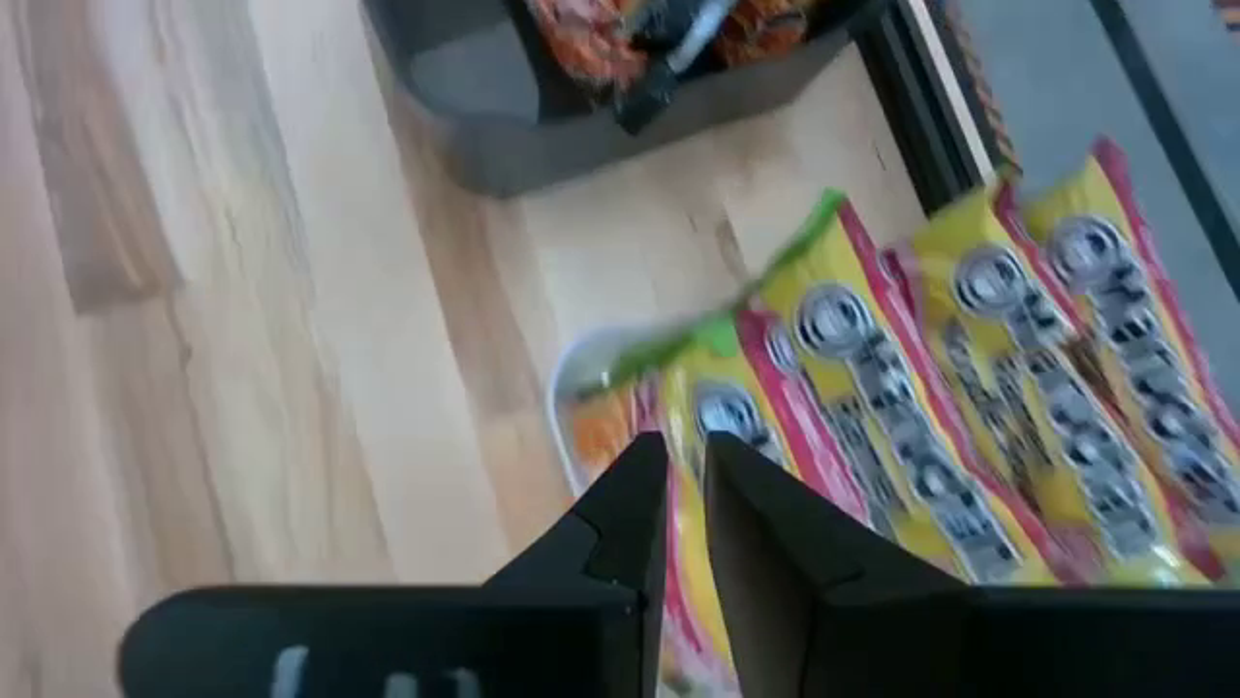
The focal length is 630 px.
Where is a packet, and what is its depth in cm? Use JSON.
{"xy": [1087, 223], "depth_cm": 18.6}
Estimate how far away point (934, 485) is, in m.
0.17
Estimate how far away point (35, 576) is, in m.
0.22
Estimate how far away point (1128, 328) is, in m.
0.18
